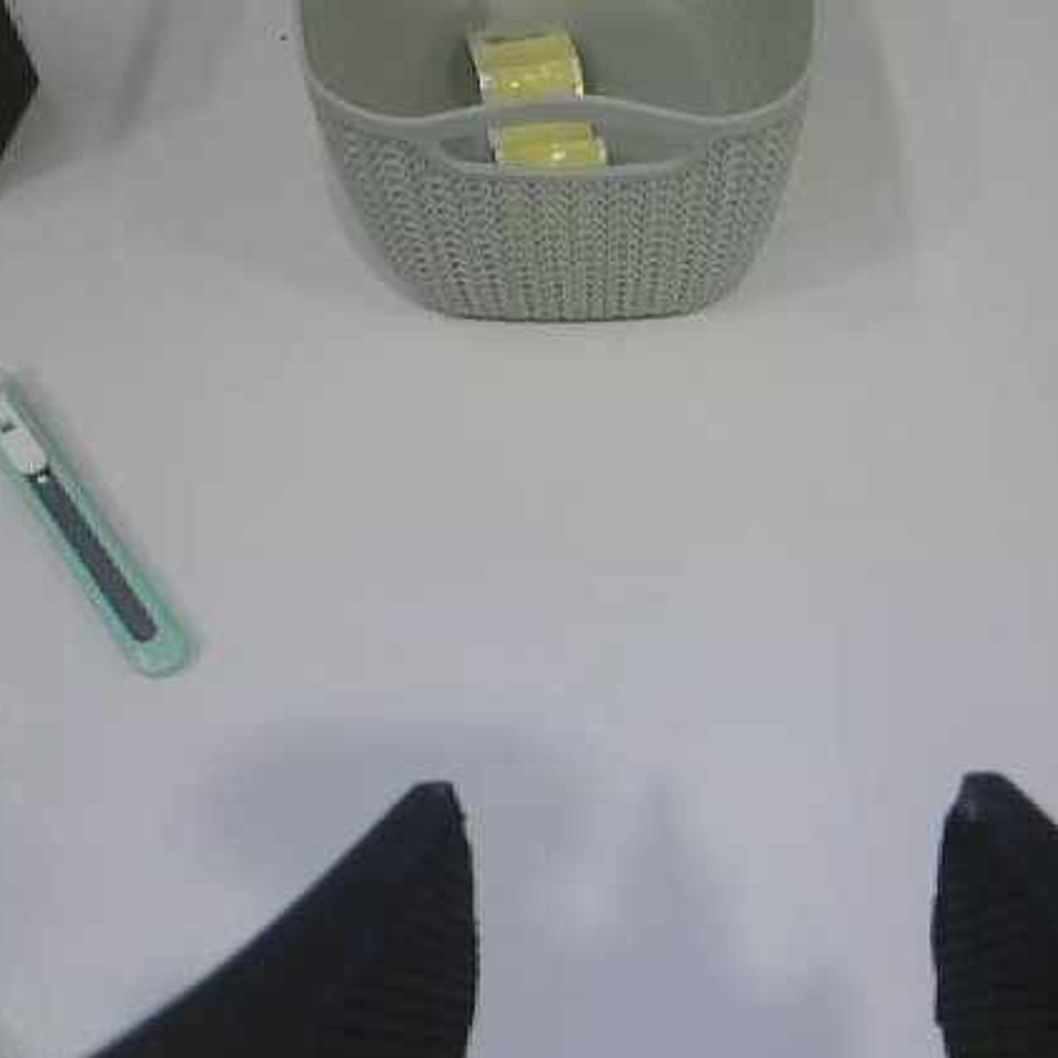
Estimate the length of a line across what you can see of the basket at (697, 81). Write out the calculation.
Actual size ≈ 13.3 cm
Opposite edges: (335, 160), (790, 160)
Size in pixels = 790 − 335 = 455 px
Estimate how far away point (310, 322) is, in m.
0.414
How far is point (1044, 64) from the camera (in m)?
0.511
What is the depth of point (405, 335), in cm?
41.3
